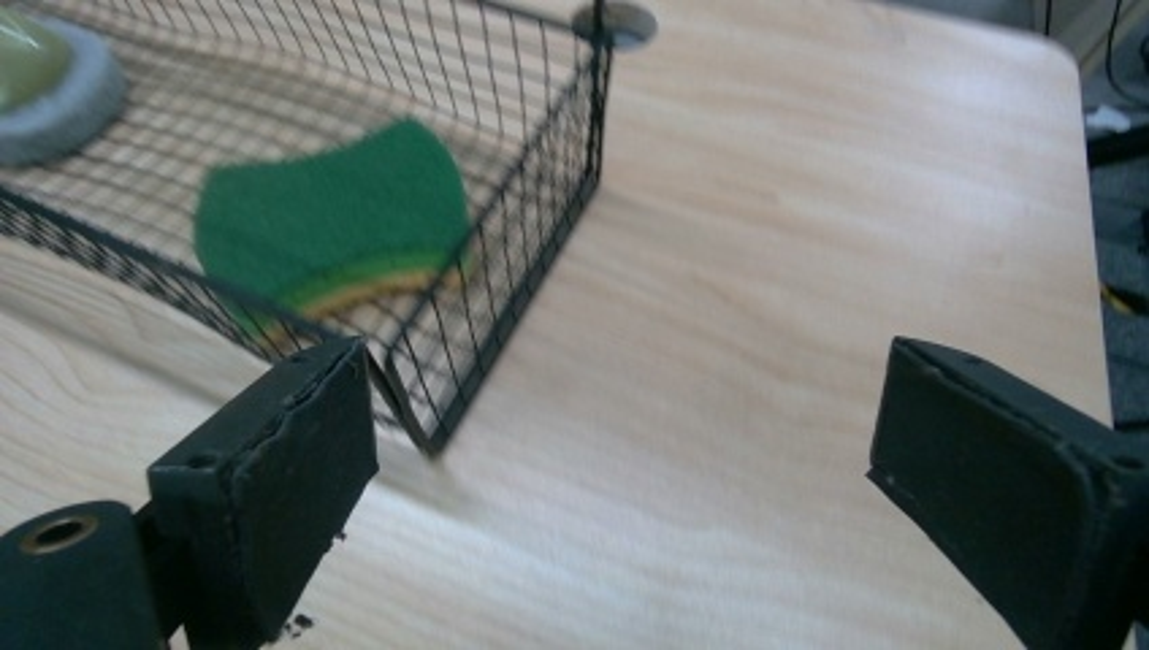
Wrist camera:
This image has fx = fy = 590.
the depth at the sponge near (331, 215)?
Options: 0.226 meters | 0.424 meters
0.226 meters
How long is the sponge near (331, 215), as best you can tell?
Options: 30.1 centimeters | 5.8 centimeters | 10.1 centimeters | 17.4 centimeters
10.1 centimeters
